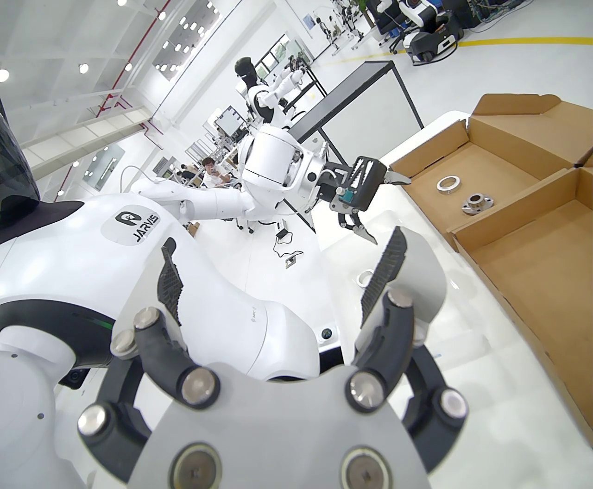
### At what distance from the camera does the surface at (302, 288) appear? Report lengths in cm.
I'd say 185.2 centimetres.

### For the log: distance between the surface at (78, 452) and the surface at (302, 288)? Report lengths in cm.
They're about 308.4 centimetres apart.

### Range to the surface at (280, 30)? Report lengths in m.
4.208 metres.

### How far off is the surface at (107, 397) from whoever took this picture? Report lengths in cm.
Maybe 6.1 centimetres.

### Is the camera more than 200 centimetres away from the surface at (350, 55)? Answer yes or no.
yes

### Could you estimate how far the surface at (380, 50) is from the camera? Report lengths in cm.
Roughly 371.8 centimetres from the viewpoint.

